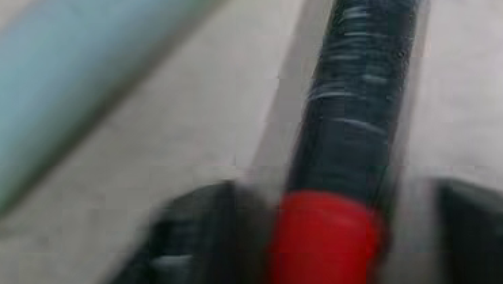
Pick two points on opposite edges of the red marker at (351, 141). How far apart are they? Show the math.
True span: about 1.7 cm
Opposite edges: (299, 131), (391, 149)
Span in the image = sqrt((391 - 299)^2 + (149 - 131)^2) = 94 px
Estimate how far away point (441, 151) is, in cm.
10.5
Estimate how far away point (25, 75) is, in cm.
10.4
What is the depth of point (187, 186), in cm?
10.5
